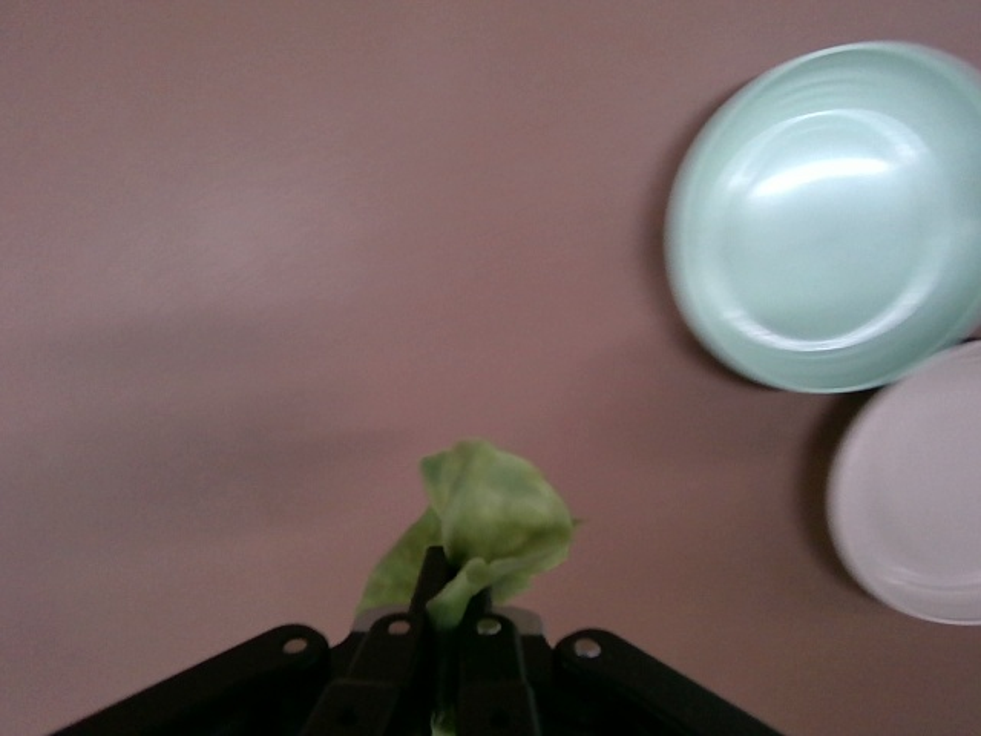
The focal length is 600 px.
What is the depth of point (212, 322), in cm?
39.7
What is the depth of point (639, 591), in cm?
43.0
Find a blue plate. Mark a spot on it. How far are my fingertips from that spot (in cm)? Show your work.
Where the fingertips would meet: at (458, 599), depth ~ 16.4 cm
Blue plate: at (825, 206), depth ~ 36.1 cm
Ahead = object depth - fingertip depth = 36.1 - 16.4 = 19.7 cm
Right of the fingertips ~ 21.2 cm
Down from the fingertips ~ -16.5 cm
Straight-line distance = sqrt(ahead**2 + right**2 + down**2) = sqrt(19.7**2 + 21.2**2 + (-16.5)**2) = 33.3 cm
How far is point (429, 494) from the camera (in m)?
0.15
